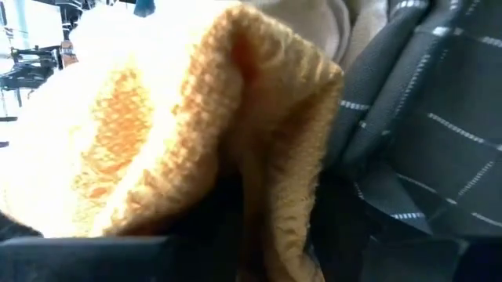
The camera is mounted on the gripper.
What's the vertical misalignment between the gripper heading and the orange towel near [271, 181], seen in the wrist cam?

up 0.5 in

How far does the camera sit from the orange cloth near [181, 117]?
A: 2.5 in
B: 3.7 in

A

What's the horizontal offset of the orange cloth near [181, 117] from the tool tip in this view?
A: left 1.1 in
B: right 1.1 in

A

